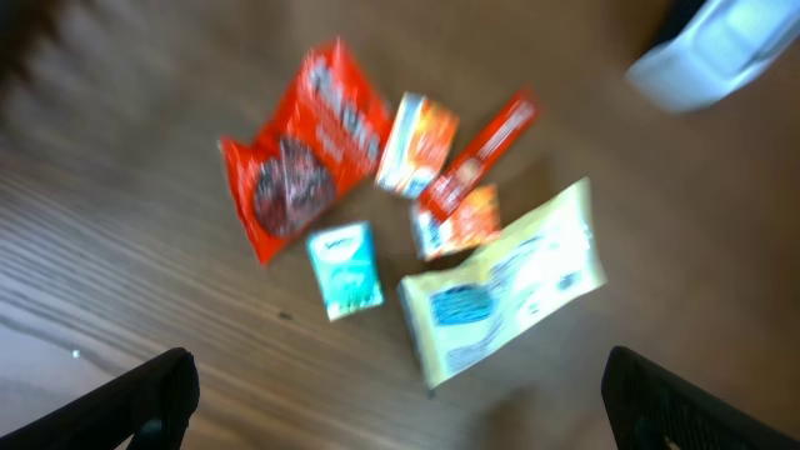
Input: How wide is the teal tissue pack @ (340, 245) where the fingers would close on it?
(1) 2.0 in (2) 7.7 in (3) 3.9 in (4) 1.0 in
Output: 1
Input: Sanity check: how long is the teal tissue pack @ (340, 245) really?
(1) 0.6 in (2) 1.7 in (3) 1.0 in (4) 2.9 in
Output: 4
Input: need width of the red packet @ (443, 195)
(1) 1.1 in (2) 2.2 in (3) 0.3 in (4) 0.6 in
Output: 1
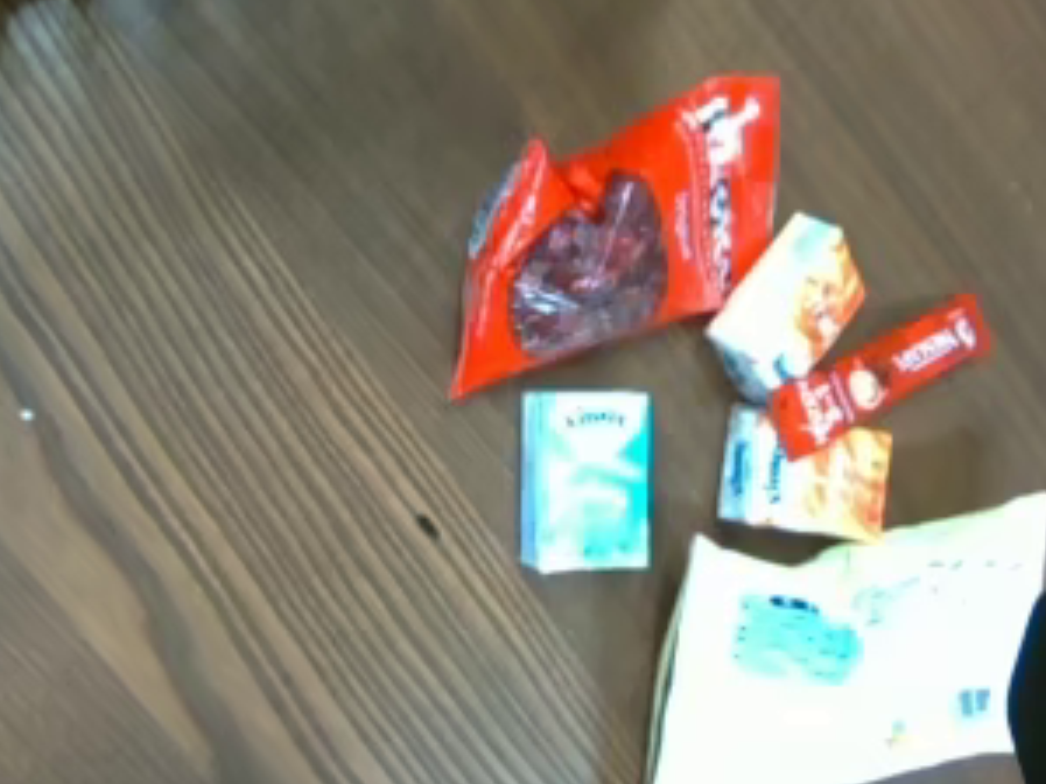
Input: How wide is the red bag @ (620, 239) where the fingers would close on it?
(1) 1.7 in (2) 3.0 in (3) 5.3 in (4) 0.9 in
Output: 2
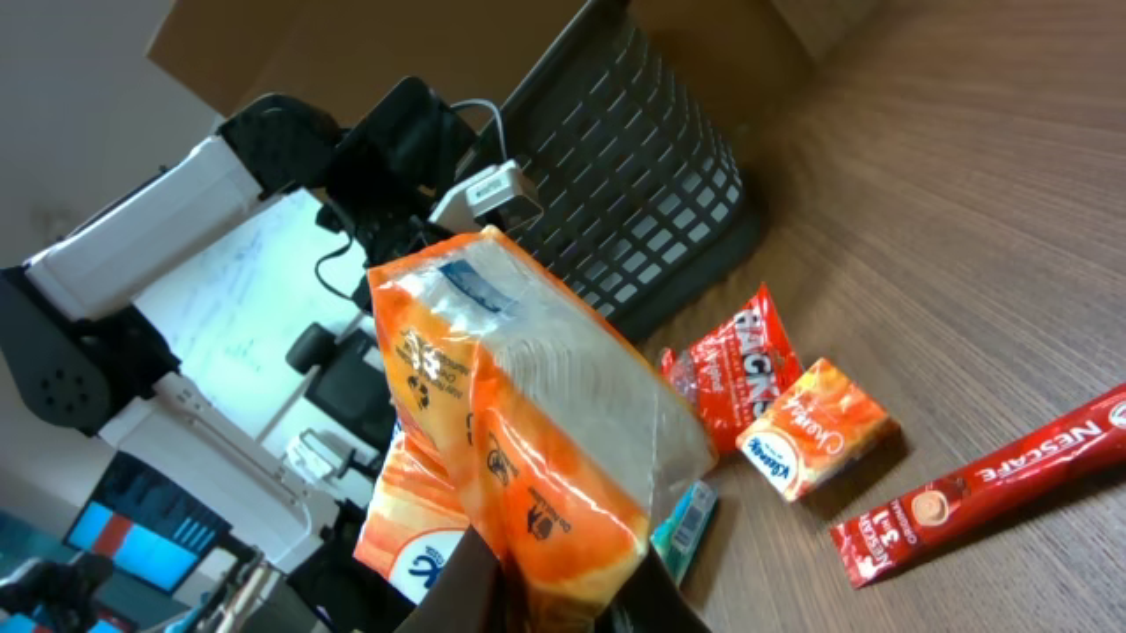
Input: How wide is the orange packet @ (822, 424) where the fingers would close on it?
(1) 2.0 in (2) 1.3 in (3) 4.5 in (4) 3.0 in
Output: 1
